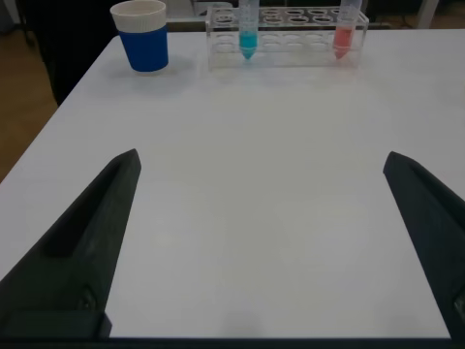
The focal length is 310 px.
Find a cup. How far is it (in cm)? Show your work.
Pixel: (149, 44)
Edges: (120, 37), (166, 35)
Size in the image = √((166 − 120)² + (37 − 35)²) = 46 px
Physical size ≈ 6.3 cm
Depth = focal length × physical size / size in the image = 310 × 6.3 / 46 = 42.5 cm
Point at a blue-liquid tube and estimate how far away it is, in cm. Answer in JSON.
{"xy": [250, 15], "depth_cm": 44.4}
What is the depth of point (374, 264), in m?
0.249
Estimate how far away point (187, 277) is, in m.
0.243
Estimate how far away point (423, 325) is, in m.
0.215
